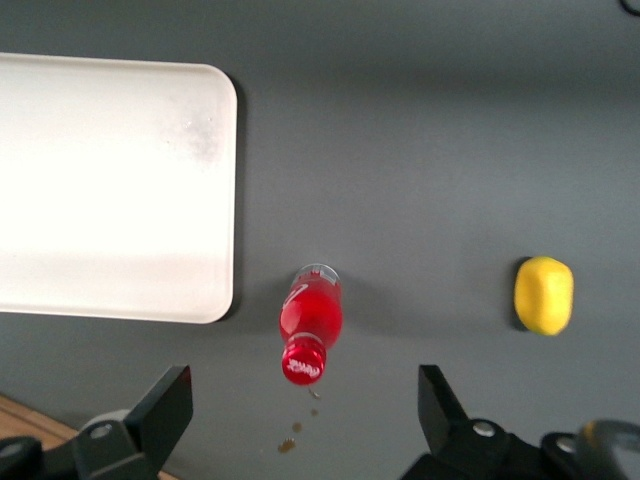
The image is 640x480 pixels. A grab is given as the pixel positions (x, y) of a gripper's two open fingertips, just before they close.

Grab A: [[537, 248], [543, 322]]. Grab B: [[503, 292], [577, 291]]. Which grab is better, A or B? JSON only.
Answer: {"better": "B", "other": "finger_hits_object"}

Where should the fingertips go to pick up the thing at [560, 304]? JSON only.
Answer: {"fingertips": [[510, 321], [571, 263]]}

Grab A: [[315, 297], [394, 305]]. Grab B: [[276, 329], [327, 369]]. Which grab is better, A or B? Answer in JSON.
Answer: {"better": "B", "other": "misses"}

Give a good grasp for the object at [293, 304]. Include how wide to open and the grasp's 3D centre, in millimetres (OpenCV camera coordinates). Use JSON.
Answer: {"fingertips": [[277, 305], [344, 376]], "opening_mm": 70, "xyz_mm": [-9, 70, 267]}

